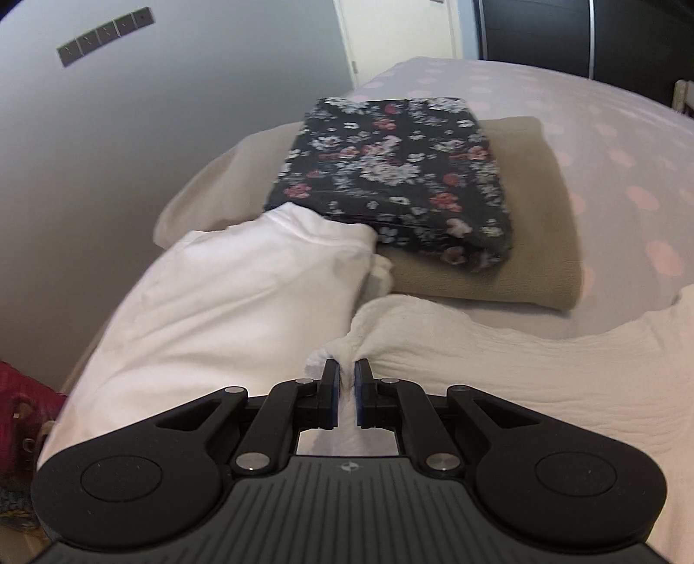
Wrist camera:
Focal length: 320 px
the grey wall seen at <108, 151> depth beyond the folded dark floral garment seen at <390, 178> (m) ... 0.562
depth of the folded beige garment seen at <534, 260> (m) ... 0.262
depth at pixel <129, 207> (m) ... 1.023
